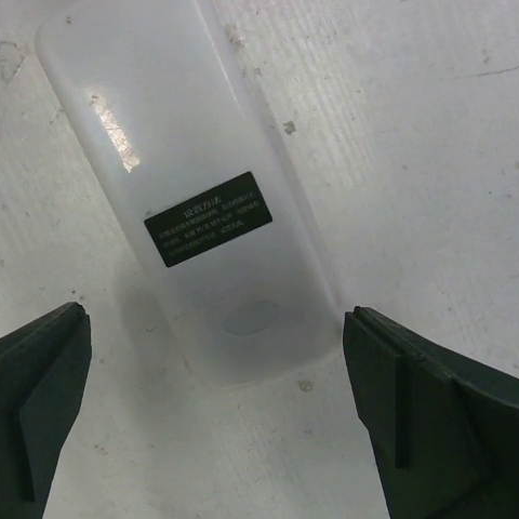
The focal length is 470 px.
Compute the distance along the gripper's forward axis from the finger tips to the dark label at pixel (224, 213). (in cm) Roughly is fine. about 2 cm
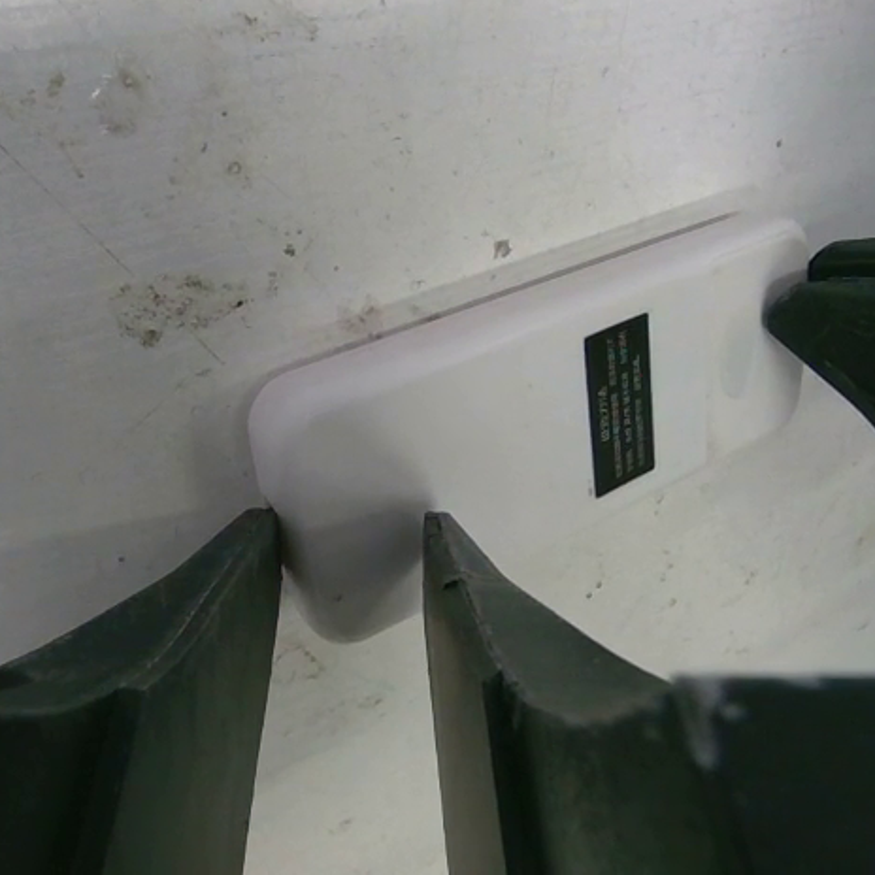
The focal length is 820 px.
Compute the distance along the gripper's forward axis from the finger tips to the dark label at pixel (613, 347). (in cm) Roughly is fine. about 4 cm
